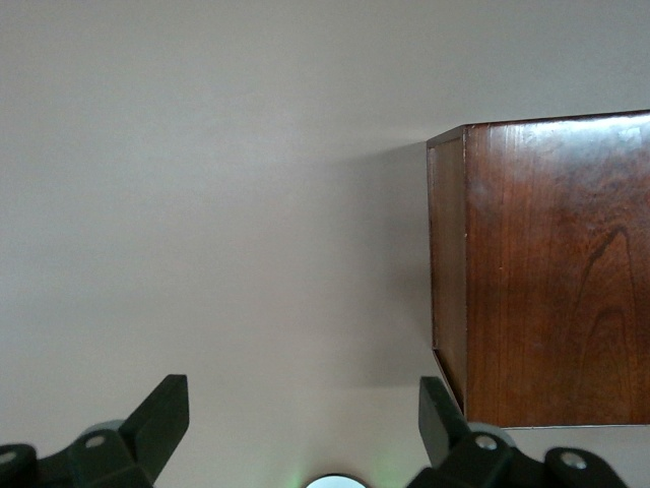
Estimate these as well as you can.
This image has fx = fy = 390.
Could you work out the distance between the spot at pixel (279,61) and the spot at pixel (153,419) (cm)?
around 57.9 centimetres
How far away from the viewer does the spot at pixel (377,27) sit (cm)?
around 57.4 centimetres
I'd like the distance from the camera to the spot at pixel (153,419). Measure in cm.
around 11.9 centimetres
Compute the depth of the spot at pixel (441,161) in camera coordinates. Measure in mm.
around 514 millimetres
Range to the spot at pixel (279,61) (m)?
around 0.591 metres
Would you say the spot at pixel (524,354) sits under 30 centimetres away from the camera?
no
